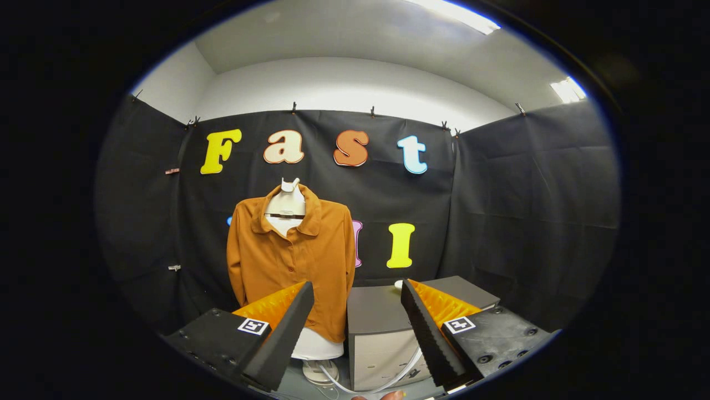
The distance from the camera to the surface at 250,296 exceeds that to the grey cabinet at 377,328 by 7.1 cm.
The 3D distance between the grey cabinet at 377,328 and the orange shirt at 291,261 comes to 34.7 cm.
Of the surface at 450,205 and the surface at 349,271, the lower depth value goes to the surface at 349,271.
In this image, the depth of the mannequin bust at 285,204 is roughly 54.7 cm.
